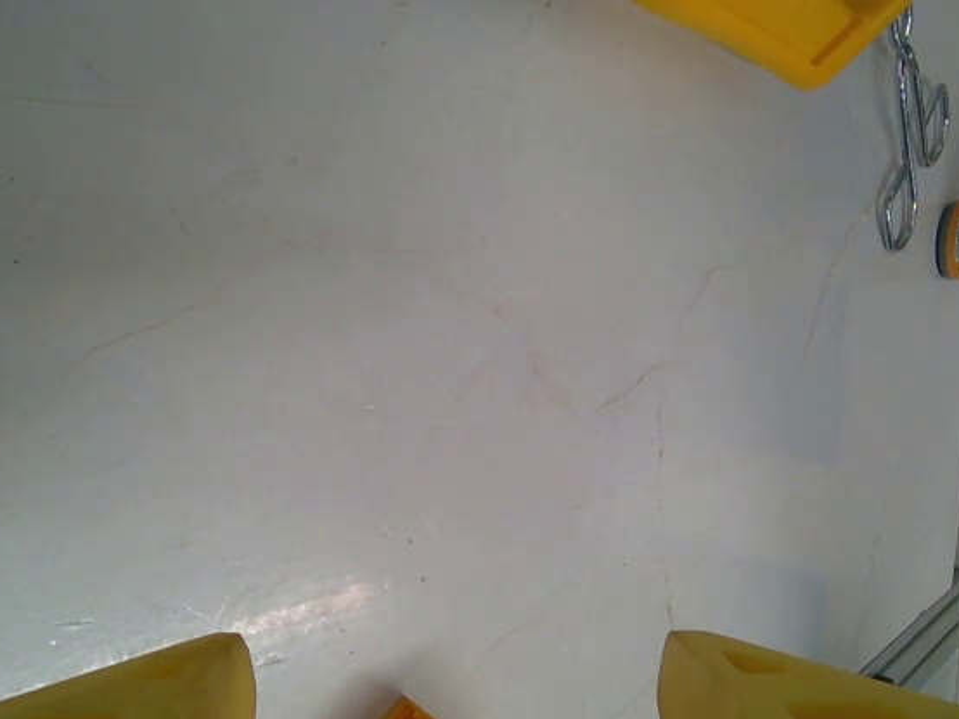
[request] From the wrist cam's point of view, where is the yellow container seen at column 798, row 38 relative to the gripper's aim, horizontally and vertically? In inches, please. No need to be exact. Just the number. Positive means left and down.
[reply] -5, -3
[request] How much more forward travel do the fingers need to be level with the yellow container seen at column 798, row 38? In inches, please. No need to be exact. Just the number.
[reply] 8
